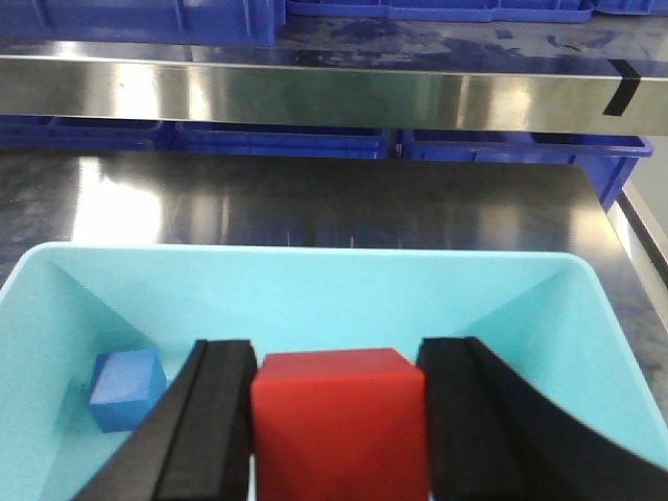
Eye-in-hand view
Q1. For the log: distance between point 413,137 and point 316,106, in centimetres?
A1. 54.8 centimetres.

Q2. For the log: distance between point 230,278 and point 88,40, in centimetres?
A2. 35.2 centimetres.

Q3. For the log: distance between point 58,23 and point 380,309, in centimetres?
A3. 42.3 centimetres.

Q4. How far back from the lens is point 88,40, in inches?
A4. 20.3 inches.

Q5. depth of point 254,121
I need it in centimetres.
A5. 49.4 centimetres.

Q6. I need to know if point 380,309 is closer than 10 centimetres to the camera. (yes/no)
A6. No.

